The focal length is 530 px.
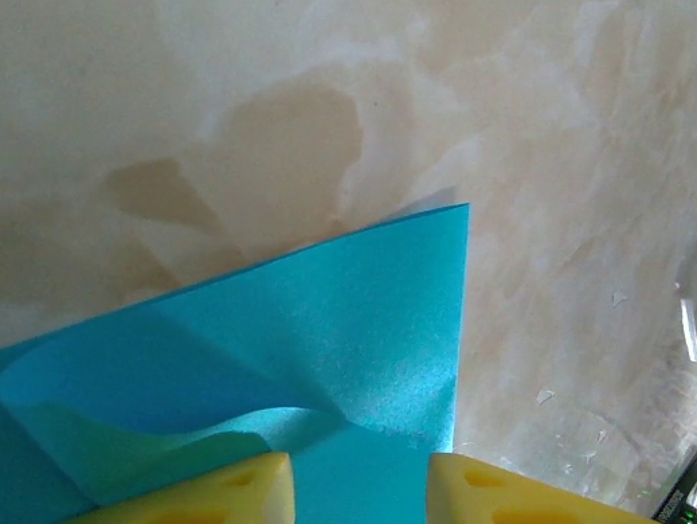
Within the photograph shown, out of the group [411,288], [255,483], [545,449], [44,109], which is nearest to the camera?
[44,109]

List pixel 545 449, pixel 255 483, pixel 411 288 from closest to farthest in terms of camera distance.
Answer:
1. pixel 255 483
2. pixel 411 288
3. pixel 545 449

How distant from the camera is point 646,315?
222mm

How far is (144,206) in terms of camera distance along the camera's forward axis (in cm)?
6.4

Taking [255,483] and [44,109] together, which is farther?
[255,483]

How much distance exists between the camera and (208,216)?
0.070 m

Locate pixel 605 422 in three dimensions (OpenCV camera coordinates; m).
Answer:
(0.111, 0.069, 0.223)

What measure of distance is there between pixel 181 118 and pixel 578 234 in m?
0.123

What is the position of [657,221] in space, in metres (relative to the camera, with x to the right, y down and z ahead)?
(0.117, -0.015, 0.199)

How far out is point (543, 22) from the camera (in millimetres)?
112

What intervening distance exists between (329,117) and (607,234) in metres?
0.123

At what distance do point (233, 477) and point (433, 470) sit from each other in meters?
0.031

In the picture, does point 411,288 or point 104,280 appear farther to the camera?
point 411,288

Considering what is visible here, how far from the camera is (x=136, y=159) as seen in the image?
6.2cm

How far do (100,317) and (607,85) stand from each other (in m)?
0.135

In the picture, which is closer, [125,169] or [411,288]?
[125,169]

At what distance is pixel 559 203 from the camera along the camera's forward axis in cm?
13.9

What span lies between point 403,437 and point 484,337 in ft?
0.108

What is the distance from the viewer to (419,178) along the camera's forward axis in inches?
3.83

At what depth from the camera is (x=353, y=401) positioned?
0.099m

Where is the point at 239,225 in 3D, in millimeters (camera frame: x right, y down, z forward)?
(-15, -5, 74)

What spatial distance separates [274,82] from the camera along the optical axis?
0.072 metres

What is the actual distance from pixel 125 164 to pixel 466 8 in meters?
0.066
